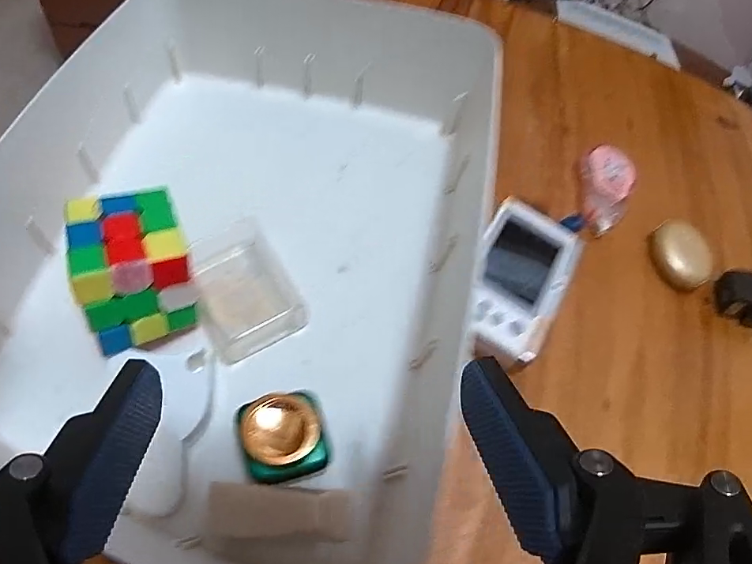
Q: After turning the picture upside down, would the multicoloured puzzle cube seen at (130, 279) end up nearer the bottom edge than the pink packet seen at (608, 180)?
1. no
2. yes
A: 1.
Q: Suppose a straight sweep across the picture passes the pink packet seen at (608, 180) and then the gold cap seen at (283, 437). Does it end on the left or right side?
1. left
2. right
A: 1.
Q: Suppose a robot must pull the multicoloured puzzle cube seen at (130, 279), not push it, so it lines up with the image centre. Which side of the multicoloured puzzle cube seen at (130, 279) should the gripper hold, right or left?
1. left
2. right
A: 2.
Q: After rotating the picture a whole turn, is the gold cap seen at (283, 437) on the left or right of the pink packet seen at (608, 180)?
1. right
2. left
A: 2.
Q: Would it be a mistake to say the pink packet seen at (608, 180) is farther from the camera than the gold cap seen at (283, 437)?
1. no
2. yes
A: 1.
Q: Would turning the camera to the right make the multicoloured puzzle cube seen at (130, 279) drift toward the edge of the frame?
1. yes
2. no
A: 1.
